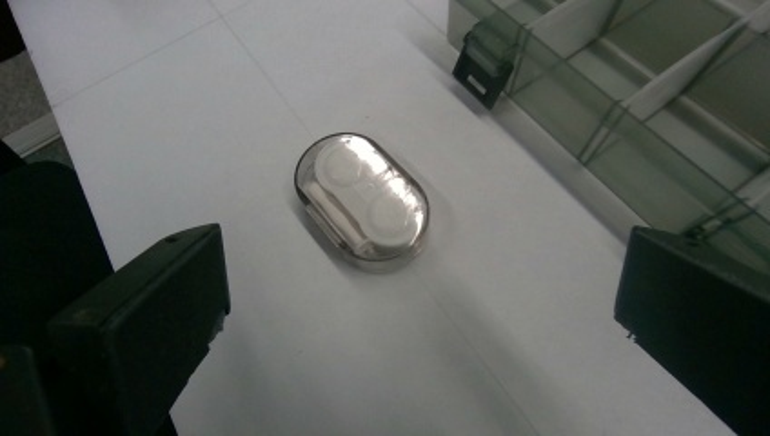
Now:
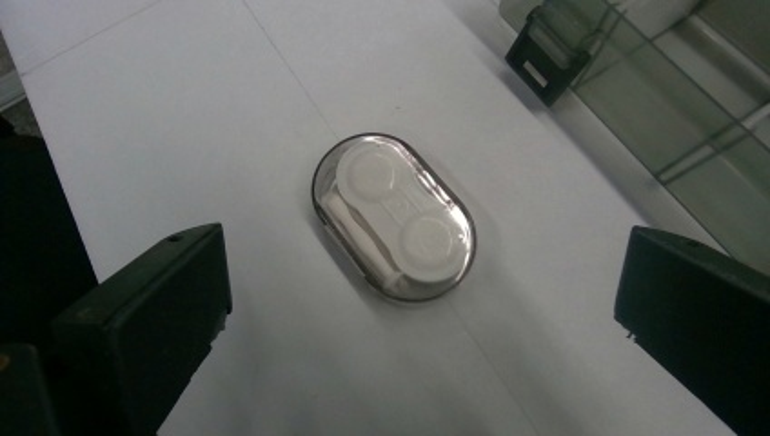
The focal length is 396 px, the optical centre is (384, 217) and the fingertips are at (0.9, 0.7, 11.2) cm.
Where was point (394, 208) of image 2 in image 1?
[362, 190]
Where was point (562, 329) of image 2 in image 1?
[509, 286]
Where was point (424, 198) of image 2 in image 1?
[386, 181]
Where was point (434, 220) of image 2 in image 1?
[395, 198]
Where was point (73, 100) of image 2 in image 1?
[96, 125]
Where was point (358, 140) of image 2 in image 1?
[332, 139]
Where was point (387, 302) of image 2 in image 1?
[359, 269]
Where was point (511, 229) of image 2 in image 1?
[462, 208]
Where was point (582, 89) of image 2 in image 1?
[517, 97]
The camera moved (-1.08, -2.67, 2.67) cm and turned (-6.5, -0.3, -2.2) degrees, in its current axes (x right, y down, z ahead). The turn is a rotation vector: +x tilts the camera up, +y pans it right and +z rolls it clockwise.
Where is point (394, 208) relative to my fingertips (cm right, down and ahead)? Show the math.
Same point in image 1: (362, 190)
Lens distortion: small
Corrected for the turn = (362, 190) rotated by (6.5, 0.3, 2.2) degrees = (366, 144)
Shift in y = 144 - 208 = -64 px
Pixels from centre = 144 - 217 = -73 px
Depth = (focal length * move down - pixels from centre * move ahead) / shift = (396 * (-2.67) - (-73) * 2.67) / (-64) = (-1057.32 - (-194.91)) / (-64) = -862.41 / (-64) = 13.5 cm
Right of the camera = (x - centre x) * depth / focal length = (394 - 384) * 13.5 / 396 = 0.3 cm
Down from the camera = (y - centre y) * depth / focal length = (208 - 217) * 13.5 / 396 = -0.3 cm
Offset = (right, down, depth) - fingertips = (0.3, -0.3, 13.5) - (0.9, 0.7, 11.2) = (-0.6, -1.0, 2.3) cm
Is that point where the fingertips would close? no
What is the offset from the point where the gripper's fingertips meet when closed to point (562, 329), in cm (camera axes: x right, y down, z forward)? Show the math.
Same point in image 1: (509, 286)
Lens distortion: small
Corrected for the turn = (509, 286) rotated by (6.5, 0.3, 2.2) degrees = (508, 245)
Shift in y = 245 - 329 = -84 px
Pixels from centre = 245 - 217 = 28 px
Depth = (focal length * move down - pixels from centre * move ahead) / shift = (396 * (-2.67) - 28 * 2.67) / (-84) = (-1057.32 - 74.76) / (-84) = -1132.08 / (-84) = 13.5 cm
Right of the camera = (x - centre x) * depth / focal length = (562 - 384) * 13.5 / 396 = 6.1 cm
Down from the camera = (y - centre y) * depth / focal length = (329 - 217) * 13.5 / 396 = 3.8 cm
Offset = (right, down, depth) - fingertips = (6.1, 3.8, 13.5) - (0.9, 0.7, 11.2) = (5.2, 3.1, 2.3) cm
Is that point where the fingertips would close? no
